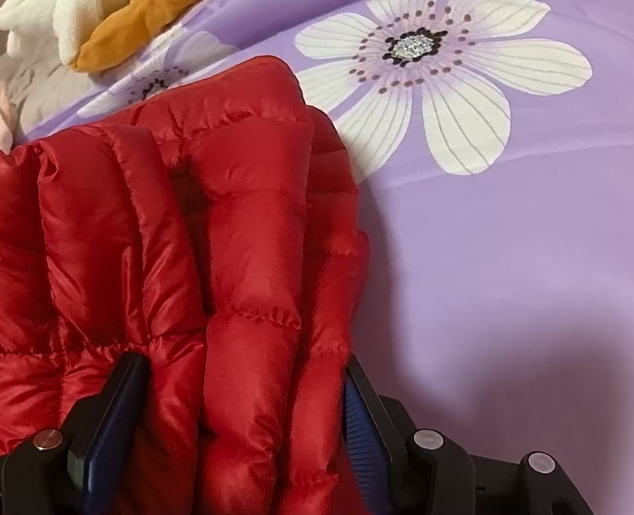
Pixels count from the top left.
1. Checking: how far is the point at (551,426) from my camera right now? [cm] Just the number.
10.8
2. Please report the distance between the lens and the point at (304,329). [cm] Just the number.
11.5
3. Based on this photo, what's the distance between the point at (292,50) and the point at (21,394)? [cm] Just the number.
27.5
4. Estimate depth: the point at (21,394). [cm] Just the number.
8.3
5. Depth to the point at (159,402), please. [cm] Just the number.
9.1
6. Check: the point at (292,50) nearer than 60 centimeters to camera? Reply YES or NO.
YES
